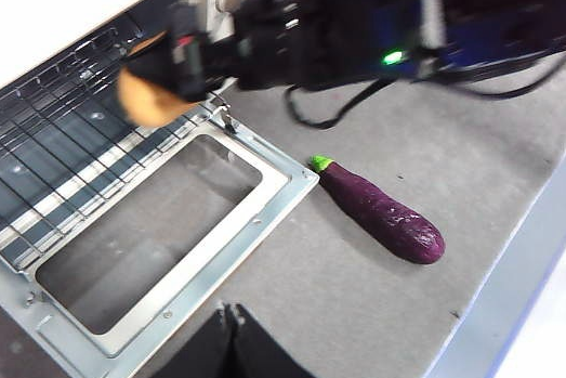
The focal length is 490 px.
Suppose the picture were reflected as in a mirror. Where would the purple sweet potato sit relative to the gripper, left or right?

left

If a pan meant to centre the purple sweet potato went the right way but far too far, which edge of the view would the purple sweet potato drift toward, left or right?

left

